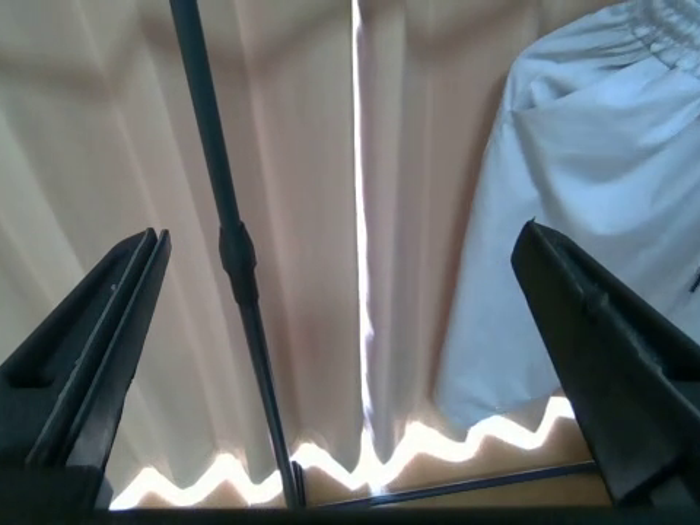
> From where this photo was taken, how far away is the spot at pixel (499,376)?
0.666 m
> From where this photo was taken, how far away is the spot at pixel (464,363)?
0.674 m
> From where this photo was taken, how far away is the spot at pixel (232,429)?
0.872 m
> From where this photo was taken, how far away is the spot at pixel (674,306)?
0.493 m
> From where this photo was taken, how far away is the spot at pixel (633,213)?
0.474 m
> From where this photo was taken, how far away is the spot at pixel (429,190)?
0.604 m
